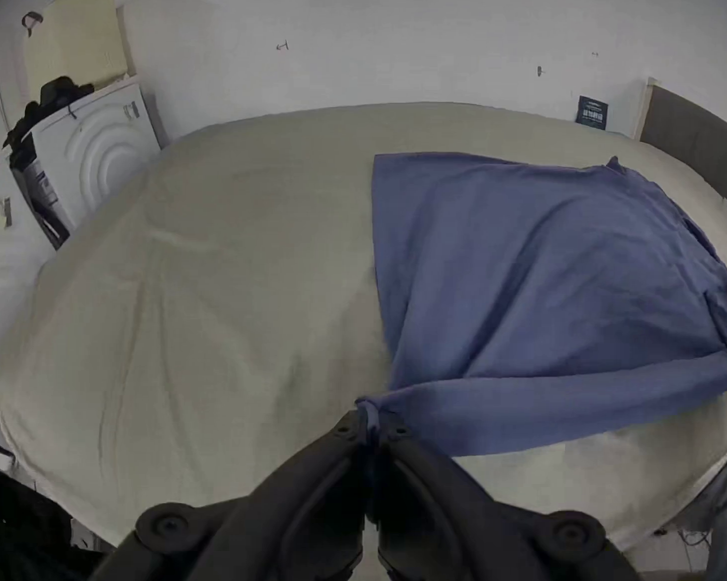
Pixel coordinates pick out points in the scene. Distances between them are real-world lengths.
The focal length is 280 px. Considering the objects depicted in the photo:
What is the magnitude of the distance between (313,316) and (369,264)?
0.07 m

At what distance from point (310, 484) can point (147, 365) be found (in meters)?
0.24

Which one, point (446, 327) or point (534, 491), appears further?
point (446, 327)

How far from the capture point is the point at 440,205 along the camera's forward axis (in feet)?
0.99

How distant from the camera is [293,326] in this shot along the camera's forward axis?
22.7 cm

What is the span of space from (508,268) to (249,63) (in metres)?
1.17

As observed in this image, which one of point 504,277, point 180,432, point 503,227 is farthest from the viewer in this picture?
point 503,227

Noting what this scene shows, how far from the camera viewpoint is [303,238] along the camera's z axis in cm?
30.4

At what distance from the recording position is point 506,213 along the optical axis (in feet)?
0.95

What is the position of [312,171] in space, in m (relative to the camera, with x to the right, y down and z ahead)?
(-0.082, -0.191, 0.427)

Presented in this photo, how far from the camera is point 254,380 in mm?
197

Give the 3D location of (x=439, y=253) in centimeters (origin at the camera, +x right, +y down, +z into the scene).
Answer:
(6.9, -3.4, 25.0)

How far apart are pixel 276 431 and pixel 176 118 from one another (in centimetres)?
138.9

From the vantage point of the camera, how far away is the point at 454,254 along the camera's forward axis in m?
0.25

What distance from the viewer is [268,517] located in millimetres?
48

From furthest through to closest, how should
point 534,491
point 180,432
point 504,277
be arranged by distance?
1. point 504,277
2. point 180,432
3. point 534,491

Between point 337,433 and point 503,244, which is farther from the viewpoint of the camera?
point 503,244

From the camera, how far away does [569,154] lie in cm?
48.6

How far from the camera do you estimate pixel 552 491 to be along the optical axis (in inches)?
4.83

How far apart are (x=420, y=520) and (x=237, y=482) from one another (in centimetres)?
14.8

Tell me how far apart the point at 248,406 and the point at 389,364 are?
10.7 cm

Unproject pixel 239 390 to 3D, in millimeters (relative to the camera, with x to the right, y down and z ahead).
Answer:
(-94, 75, 192)

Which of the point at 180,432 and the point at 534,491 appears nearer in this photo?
the point at 534,491
